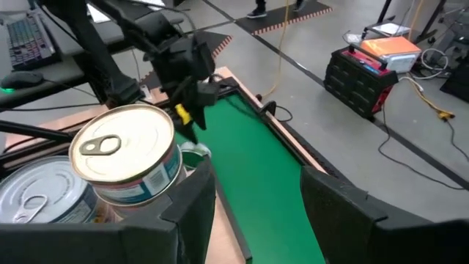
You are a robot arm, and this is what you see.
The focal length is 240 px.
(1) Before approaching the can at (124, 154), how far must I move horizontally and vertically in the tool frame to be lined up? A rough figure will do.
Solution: left 10 cm / down 3 cm
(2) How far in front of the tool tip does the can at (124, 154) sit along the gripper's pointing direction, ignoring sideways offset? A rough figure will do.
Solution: around 8 cm
